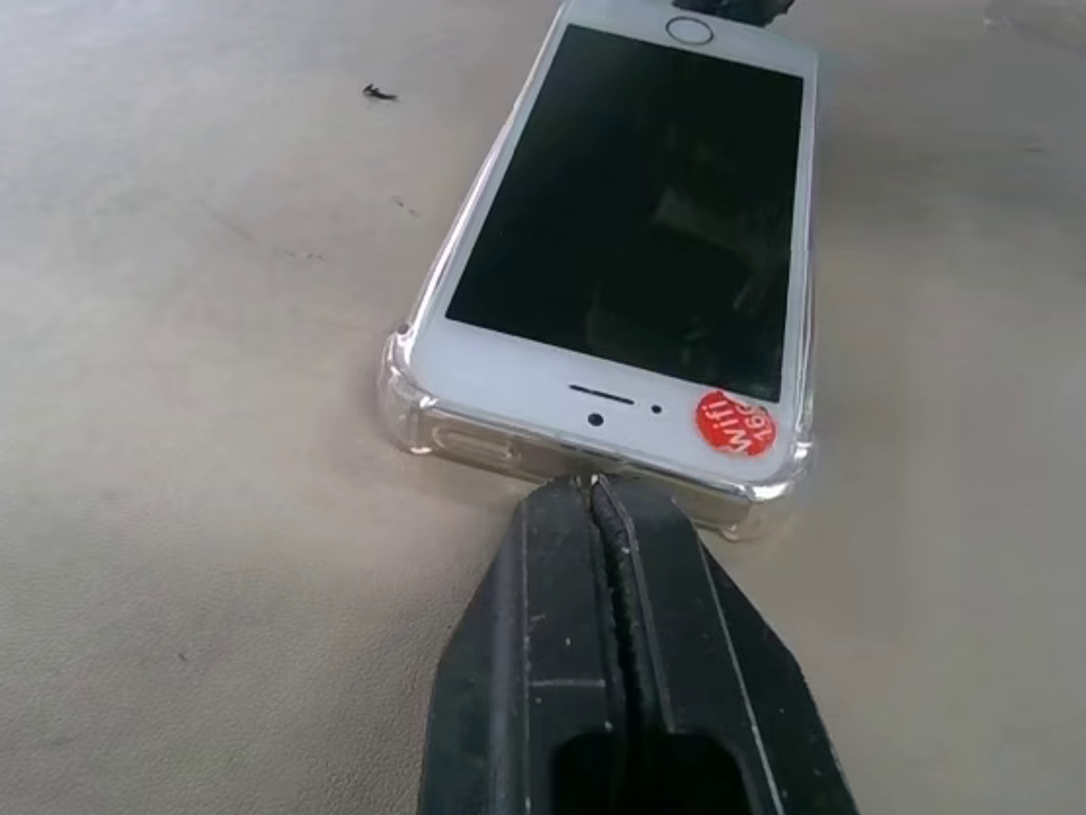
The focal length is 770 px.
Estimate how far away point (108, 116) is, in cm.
14.6
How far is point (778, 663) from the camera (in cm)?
6.4
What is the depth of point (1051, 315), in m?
0.141
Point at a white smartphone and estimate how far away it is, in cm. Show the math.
Location: (627, 235)
Endpoints: (462, 206), (812, 297)
Size in pixels = sqrt((812 - 462)^2 + (297 - 206)^2) = 362 px
Physical size: about 5.9 cm
Distance = focal length * physical size / size in pixels = 770 * 5.9 / 362 = 12.5 cm
